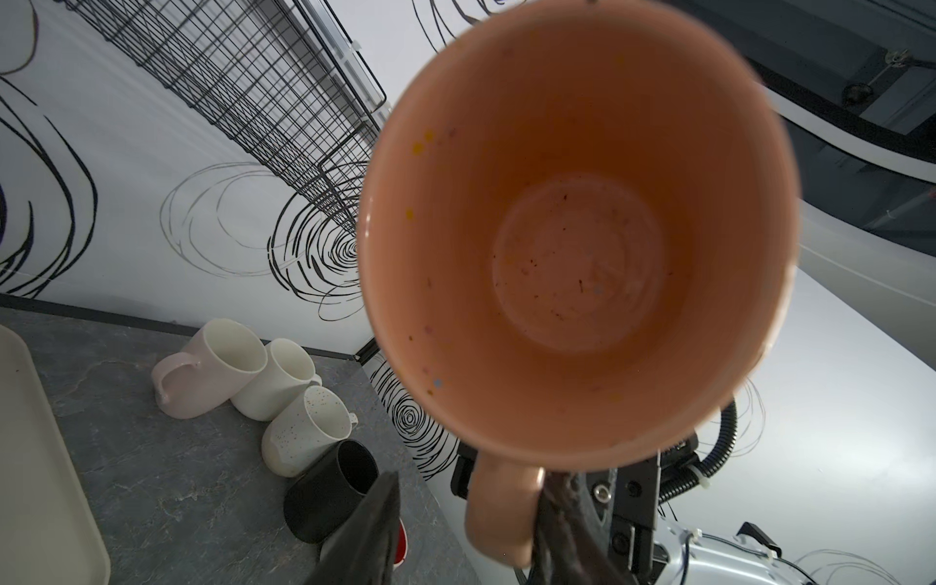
Give me the side offset to the black mug near (326, 494), measured from the fingertips. Left 6.8 inches
how far in front of the tool tip is the black mug near (326, 494), along the approach 8.1 inches
